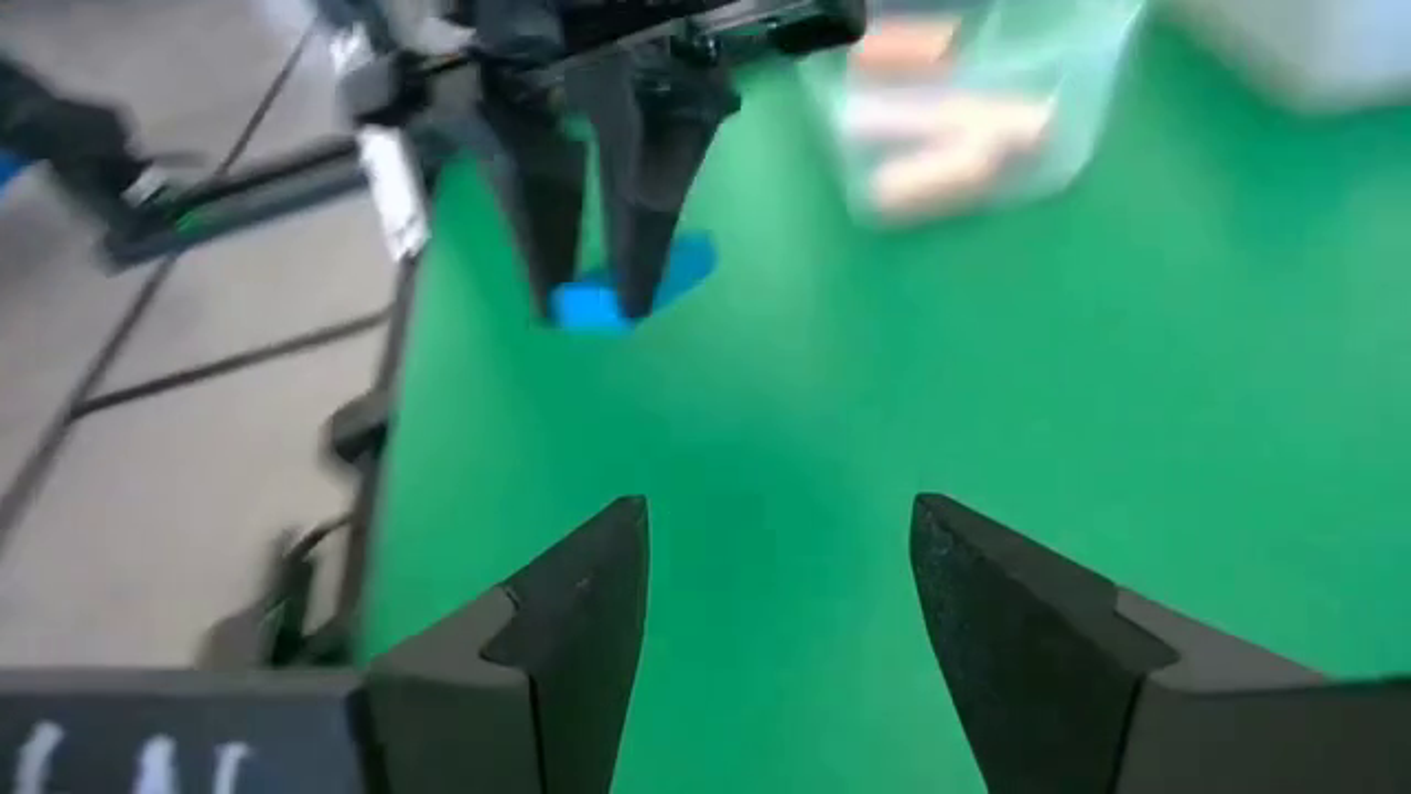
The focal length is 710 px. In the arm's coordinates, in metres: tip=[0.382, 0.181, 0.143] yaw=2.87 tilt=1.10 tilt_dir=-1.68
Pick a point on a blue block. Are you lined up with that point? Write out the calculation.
Blue block: at (585, 301)
Where the gripper would land if lowered straight down: (890, 762)
Error right in the picture ≈ -0.070 m
Error up in the picture ≈ 0.126 m
Picture right, in the arm's axes = (cos(yaw), sin(yaw)) = (cos(2.87), sin(2.87)) = (-0.963, 0.268)
Picture up, in the arm's axes = (-sin(yaw), cos(yaw)) = (-0.268, -0.963)
Move = error right × picture right + error up × picture up = -0.070 × (-0.963, 0.268) + 0.126 × (-0.268, -0.963) = (0.034, -0.140) m
Target = tip + move = (0.382, 0.181) + (0.034, -0.140) = (0.416, 0.041) m
Length of the move = √(0.034² + (-0.140)²) = 0.144 m
Lined up (within 0.02 m)? 0.144 ≥ 0.02, so no
